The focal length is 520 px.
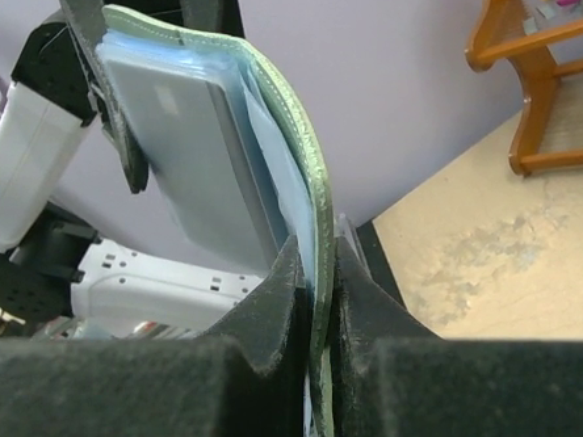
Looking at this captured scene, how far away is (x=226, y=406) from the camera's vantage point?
1.48 inches

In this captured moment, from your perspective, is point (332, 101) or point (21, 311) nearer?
point (21, 311)

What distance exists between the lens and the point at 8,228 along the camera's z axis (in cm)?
44.3

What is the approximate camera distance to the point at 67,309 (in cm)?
49.4

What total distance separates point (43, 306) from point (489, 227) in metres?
0.484

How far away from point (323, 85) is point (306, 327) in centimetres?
64.6

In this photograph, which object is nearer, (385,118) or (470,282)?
(470,282)

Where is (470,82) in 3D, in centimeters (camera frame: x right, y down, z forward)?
(25.8, -19.6, 71.8)

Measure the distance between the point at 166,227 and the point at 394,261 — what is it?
0.359 metres

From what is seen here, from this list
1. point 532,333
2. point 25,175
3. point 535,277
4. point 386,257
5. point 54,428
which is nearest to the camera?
point 54,428

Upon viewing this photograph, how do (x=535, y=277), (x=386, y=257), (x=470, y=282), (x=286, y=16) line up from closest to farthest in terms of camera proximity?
(x=535, y=277)
(x=470, y=282)
(x=286, y=16)
(x=386, y=257)

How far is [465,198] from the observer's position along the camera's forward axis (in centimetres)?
66.8

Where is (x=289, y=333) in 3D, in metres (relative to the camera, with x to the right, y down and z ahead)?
(0.000, 0.018, 0.082)

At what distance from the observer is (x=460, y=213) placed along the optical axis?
2.165 feet

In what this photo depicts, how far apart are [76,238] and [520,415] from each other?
519mm

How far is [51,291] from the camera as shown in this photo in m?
0.476

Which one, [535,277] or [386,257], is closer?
[535,277]

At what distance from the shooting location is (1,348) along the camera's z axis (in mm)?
36

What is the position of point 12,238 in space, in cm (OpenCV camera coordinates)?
(-23.6, 1.6, 45.1)

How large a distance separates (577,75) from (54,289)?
66.7cm

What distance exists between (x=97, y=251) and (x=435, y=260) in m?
0.388

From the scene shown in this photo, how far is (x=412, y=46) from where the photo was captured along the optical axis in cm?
68.5

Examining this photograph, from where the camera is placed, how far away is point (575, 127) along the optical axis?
0.602 metres
